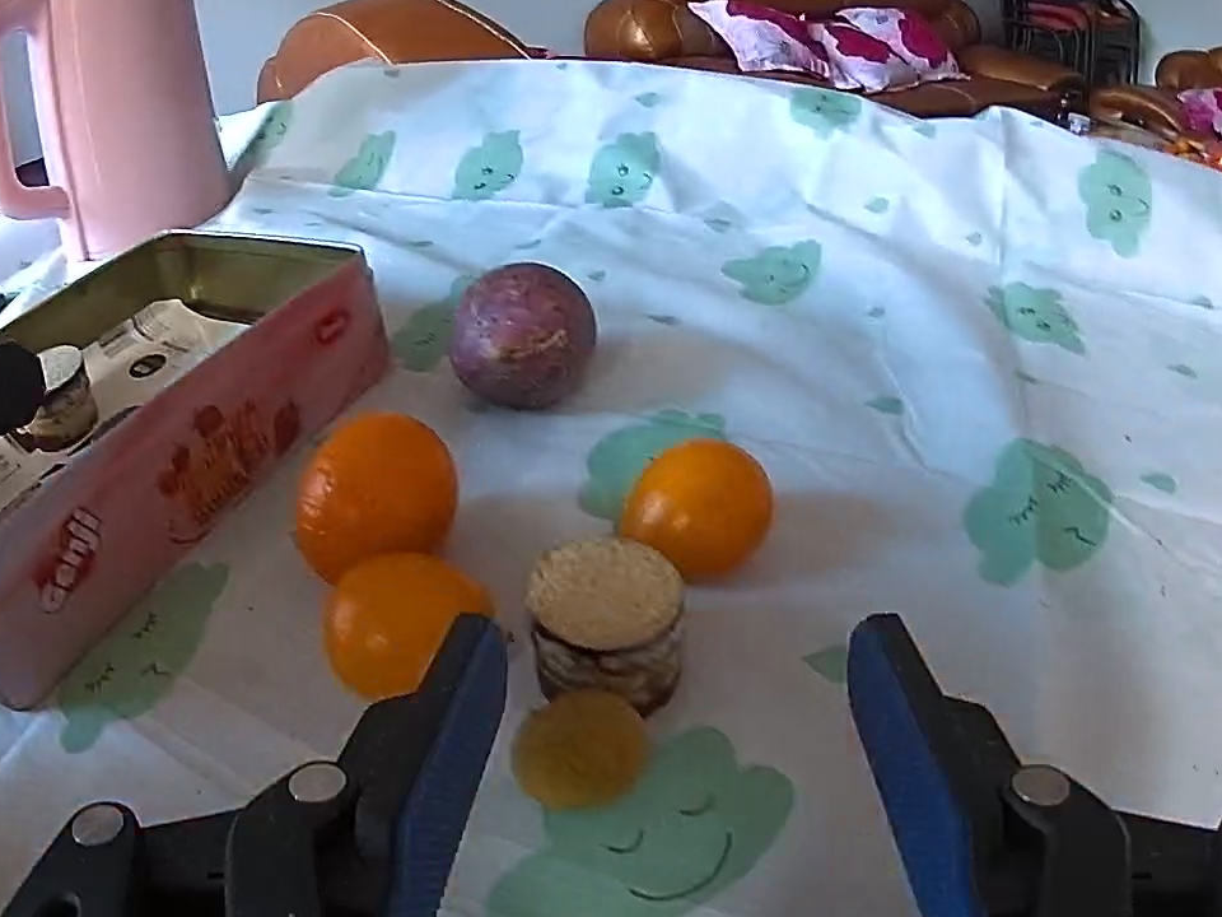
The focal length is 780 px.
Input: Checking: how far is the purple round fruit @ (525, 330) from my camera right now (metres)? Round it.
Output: Its depth is about 0.24 m.
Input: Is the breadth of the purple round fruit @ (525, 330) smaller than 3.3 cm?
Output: nope
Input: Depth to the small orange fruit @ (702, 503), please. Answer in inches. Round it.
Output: 8 in.
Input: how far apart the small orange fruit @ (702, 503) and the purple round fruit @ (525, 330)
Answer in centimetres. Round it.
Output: I'd say 9 cm.
